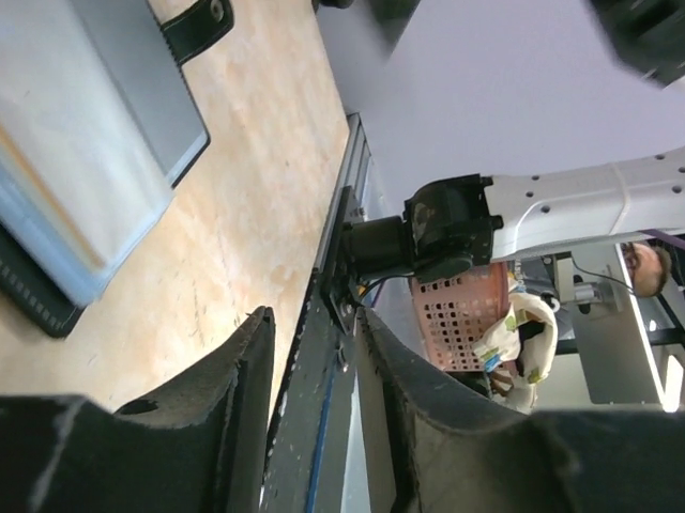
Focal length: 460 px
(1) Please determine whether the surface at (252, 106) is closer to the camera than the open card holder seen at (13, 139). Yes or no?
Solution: No
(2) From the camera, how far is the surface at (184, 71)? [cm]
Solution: 25.2 cm
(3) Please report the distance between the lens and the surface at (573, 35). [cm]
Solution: 64.2 cm
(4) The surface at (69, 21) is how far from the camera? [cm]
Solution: 16.0 cm
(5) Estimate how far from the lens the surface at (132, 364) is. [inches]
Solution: 7.0 in
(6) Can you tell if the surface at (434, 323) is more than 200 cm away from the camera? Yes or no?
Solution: No
